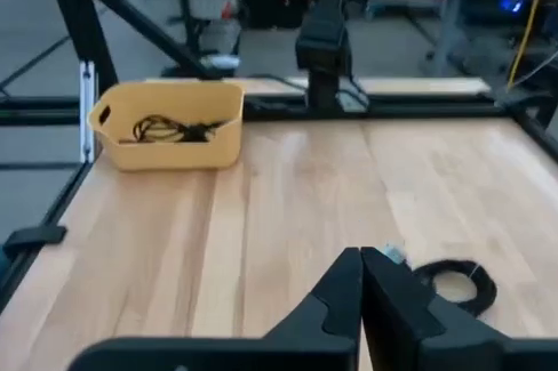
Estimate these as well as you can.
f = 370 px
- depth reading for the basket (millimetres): 565
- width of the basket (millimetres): 195
